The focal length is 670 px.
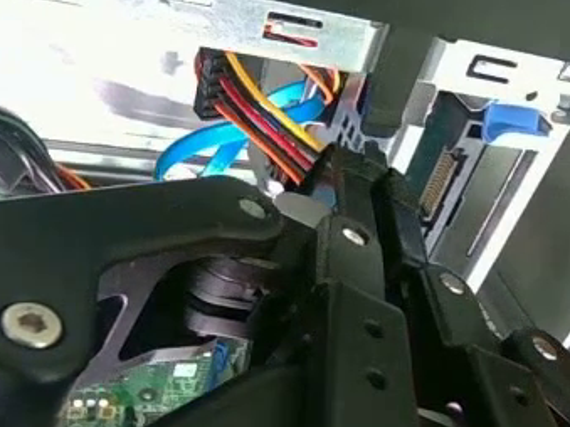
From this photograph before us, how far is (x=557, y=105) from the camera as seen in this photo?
16.9 cm

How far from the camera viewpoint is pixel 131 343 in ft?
0.33

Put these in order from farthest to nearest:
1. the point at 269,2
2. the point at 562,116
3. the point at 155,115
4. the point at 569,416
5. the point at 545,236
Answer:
the point at 155,115 → the point at 545,236 → the point at 562,116 → the point at 269,2 → the point at 569,416

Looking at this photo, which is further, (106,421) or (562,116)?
(106,421)

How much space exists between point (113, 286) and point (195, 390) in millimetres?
358

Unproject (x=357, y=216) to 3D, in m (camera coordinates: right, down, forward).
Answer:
(0.014, 0.001, 0.127)

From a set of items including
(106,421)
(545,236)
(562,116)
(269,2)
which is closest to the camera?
(269,2)

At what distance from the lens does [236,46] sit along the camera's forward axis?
13.1 centimetres

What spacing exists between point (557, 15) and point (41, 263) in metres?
0.11

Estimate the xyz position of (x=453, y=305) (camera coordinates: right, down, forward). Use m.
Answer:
(0.030, 0.016, 0.117)

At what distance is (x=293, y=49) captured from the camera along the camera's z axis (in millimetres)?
134

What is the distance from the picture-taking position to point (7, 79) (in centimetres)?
29.9

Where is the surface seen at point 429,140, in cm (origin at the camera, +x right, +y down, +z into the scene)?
(4.1, -2.0, 18.6)

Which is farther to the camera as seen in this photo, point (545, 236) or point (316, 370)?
point (545, 236)

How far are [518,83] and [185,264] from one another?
0.294 feet

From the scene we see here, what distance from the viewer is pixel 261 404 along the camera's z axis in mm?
79

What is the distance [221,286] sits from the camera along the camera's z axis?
109mm

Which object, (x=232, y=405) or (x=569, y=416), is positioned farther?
(x=569, y=416)

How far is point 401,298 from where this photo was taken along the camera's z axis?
125 mm

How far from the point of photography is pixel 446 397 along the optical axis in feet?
0.33

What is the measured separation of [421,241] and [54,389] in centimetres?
8.6

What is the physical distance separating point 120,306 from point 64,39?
0.750 feet

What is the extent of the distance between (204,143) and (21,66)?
141 millimetres
